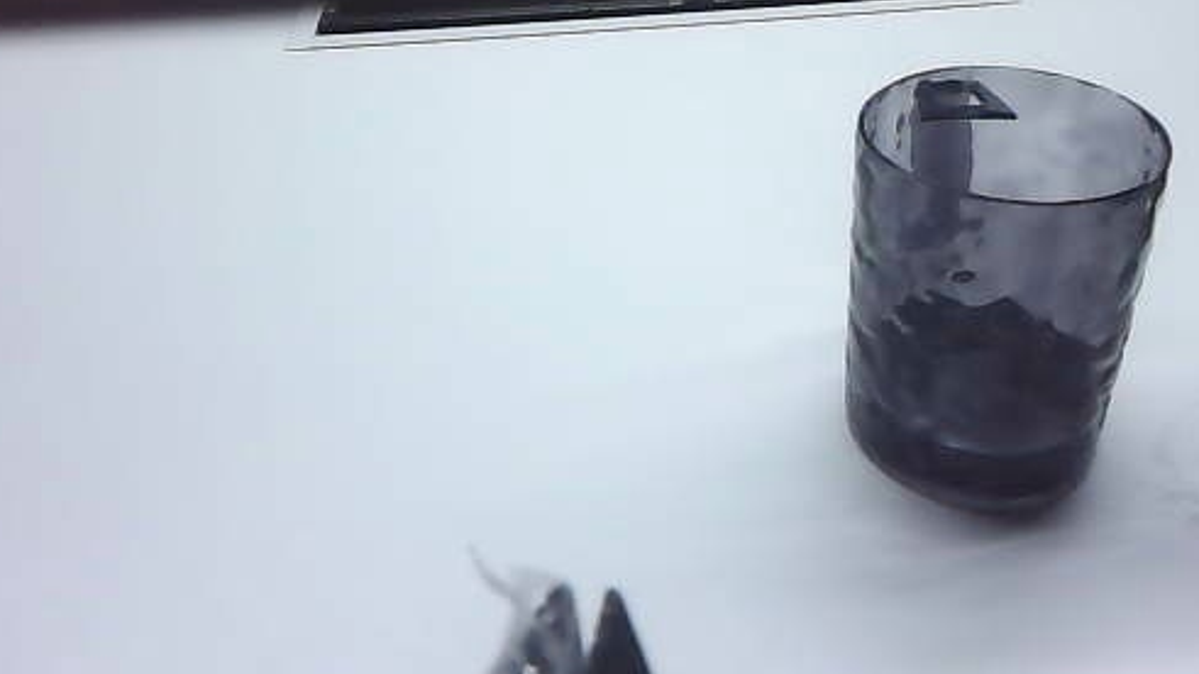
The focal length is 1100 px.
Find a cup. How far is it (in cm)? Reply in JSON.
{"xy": [1007, 299], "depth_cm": 26.6}
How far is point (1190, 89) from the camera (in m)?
0.516
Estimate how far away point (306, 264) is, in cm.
40.1
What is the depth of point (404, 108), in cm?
50.8
